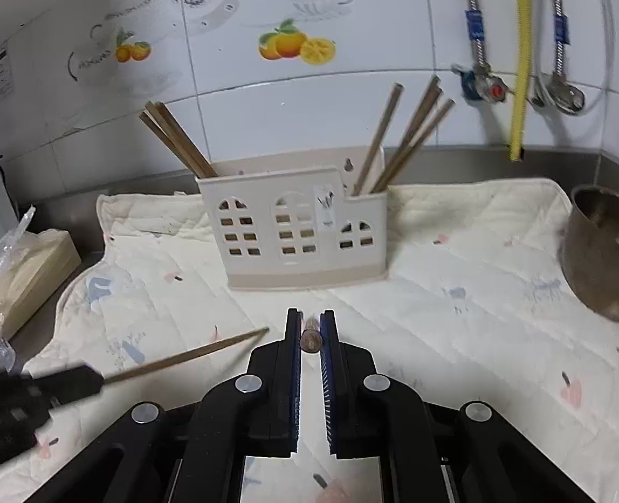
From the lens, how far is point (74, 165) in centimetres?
48.3

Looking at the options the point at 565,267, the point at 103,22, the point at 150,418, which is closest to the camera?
the point at 150,418

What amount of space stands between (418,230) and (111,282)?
17.27 inches

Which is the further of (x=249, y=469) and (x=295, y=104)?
(x=295, y=104)

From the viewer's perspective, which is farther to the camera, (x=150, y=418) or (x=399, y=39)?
(x=399, y=39)

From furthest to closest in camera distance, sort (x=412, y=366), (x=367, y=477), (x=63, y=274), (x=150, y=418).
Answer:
(x=63, y=274) > (x=412, y=366) > (x=367, y=477) > (x=150, y=418)

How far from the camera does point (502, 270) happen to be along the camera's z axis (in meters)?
0.357

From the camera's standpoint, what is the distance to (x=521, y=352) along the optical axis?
0.834 ft

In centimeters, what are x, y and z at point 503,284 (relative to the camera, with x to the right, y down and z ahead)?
(22.5, 4.0, 33.8)

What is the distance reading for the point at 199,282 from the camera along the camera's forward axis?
0.414 meters

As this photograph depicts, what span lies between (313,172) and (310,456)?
0.245 m

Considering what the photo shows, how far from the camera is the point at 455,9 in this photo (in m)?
0.322

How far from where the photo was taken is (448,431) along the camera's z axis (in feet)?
0.218

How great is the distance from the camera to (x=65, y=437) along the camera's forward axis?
215 mm

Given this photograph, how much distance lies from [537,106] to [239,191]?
446 mm

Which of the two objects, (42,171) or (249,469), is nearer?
(249,469)

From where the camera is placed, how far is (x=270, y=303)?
36.7 centimetres

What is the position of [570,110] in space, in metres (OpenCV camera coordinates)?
(0.351, -0.183, 0.311)

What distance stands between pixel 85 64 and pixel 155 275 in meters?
0.367

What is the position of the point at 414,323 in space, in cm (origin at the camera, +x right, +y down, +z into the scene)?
(10.5, 7.2, 31.5)

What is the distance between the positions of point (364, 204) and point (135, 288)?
0.323m

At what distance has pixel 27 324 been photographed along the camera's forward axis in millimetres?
374

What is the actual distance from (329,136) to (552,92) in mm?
337
